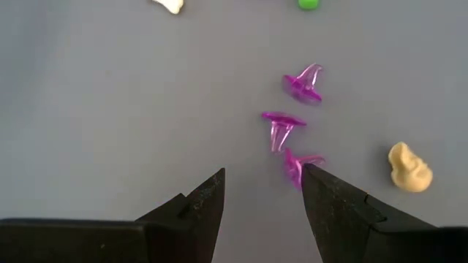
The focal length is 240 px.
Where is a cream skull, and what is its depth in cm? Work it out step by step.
Location: (409, 168)
Opposite edges: (394, 183), (419, 157)
Size in the image = sqrt((419 - 394)^2 + (183 - 157)^2) = 36 px
Real size ≈ 1.7 cm
Depth = focal length * real size / size in the image = 240 * 1.7 / 36 = 11.3 cm
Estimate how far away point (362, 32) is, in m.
0.129
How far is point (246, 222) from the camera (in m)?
0.128
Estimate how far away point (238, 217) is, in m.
0.129
